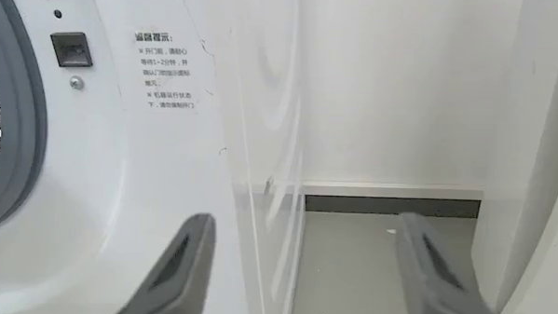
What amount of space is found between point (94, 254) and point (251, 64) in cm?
20.2

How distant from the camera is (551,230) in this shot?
0.49 m

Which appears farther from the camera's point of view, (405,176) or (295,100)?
(405,176)

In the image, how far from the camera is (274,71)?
507 millimetres

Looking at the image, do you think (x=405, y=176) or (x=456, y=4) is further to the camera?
(x=405, y=176)

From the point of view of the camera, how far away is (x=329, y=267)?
811mm

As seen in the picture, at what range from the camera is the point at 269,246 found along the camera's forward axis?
490 mm

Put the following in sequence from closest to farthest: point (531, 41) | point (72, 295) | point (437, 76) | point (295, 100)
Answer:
point (72, 295) < point (531, 41) < point (295, 100) < point (437, 76)

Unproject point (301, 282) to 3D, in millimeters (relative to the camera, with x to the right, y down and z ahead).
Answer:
(40, 219, 780)

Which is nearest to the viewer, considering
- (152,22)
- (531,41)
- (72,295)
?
(152,22)

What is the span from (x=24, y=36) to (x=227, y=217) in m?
0.18

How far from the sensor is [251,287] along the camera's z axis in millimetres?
390

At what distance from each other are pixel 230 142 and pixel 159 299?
238 millimetres

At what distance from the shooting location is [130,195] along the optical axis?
13.28 inches

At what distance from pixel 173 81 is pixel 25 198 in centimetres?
19.5

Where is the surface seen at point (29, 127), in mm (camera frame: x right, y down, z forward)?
(-182, -21, 343)

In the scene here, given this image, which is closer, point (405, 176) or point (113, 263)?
point (113, 263)

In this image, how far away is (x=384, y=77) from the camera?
796 mm

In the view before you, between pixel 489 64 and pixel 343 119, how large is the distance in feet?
0.85

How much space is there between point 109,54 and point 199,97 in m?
0.07

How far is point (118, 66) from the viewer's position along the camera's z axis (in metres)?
0.29

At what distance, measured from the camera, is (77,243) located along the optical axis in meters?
0.40

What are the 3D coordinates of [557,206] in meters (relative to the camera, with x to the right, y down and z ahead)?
(0.303, 0.053, 0.479)
